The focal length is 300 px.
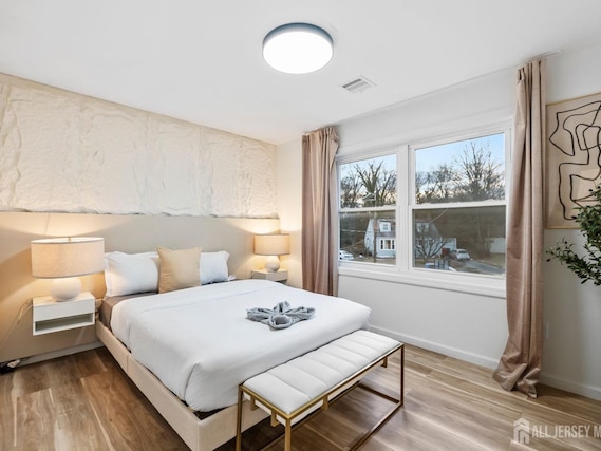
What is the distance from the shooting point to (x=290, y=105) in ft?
10.1

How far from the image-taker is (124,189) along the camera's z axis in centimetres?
301

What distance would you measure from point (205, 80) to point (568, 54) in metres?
2.79

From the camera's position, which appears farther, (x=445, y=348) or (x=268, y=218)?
(x=268, y=218)

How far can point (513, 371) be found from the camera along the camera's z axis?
235 centimetres

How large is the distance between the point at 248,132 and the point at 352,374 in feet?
10.5

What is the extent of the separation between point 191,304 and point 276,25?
2.08 meters

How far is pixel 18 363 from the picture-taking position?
7.89ft

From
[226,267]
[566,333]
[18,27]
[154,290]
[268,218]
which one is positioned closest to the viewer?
[18,27]

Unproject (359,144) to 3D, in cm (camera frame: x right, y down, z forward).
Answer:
(68, -94, 351)

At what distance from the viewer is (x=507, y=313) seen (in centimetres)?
243

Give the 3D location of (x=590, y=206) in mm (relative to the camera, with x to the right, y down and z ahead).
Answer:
(1880, -124, 2033)

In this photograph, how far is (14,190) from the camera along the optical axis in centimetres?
241

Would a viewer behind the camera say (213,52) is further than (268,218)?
No

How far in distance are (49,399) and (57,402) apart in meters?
0.09

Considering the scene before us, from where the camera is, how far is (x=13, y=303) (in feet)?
7.84

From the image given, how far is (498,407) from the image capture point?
6.86 feet

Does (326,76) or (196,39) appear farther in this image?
(326,76)

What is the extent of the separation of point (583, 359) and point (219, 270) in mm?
3164

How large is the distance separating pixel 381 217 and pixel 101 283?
303 centimetres

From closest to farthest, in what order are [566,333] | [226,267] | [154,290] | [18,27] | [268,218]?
1. [18,27]
2. [566,333]
3. [154,290]
4. [226,267]
5. [268,218]

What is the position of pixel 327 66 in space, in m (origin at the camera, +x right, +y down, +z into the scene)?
(0.21, -1.26, 2.37)

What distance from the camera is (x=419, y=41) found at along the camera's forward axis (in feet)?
6.83
